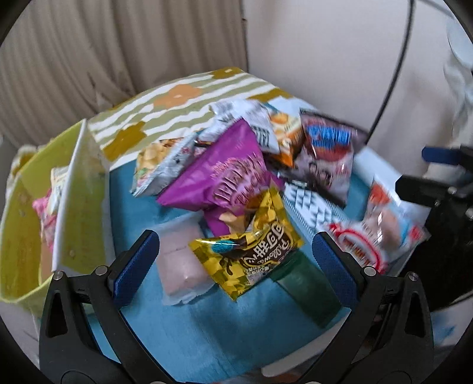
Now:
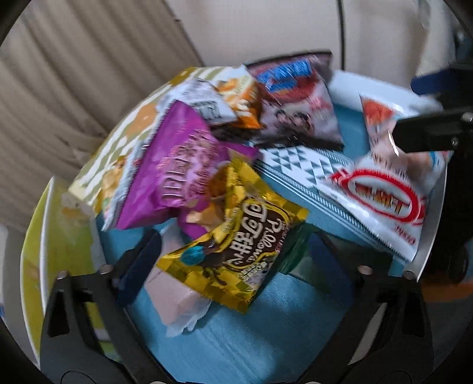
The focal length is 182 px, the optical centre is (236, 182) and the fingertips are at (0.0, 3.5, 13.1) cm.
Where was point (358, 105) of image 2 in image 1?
[368, 181]
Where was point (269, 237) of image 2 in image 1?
[278, 251]
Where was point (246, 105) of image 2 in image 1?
[289, 144]
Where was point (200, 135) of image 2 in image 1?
[256, 160]
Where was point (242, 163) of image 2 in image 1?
[275, 192]
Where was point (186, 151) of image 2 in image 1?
[242, 167]
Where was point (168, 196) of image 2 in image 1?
[219, 197]
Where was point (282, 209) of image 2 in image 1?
[291, 235]
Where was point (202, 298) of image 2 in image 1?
[209, 279]
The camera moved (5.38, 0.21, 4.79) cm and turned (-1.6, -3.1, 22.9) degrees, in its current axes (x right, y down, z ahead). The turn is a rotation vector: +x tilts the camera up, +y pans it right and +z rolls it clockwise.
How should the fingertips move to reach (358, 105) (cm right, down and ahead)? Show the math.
Same point in image 1: (368, 181)
Lens distortion: too large to triangulate
Depth ~ 18.2 cm
Right of the camera ~ 15.8 cm
Down from the camera ~ -10.0 cm
From the fingertips = (right, down, depth) - fingertips = (15.8, -10.0, 18.2) - (0.0, 3.5, 13.1) = (15.8, -13.5, 5.1) cm
Between the fingers? no
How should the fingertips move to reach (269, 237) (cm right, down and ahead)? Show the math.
Same point in image 1: (278, 251)
Lens distortion: too large to triangulate
Depth ~ 13.5 cm
Right of the camera = (x - centre x) * depth / focal length = (269 - 236) * 13.5 / 182 = 2.4 cm
Down from the camera = (y - centre y) * depth / focal length = (237 - 182) * 13.5 / 182 = 4.1 cm
From the fingertips = (right, down, depth) - fingertips = (2.4, 4.1, 13.5) - (0.0, 3.5, 13.1) = (2.4, 0.6, 0.4) cm
Between the fingers? maybe
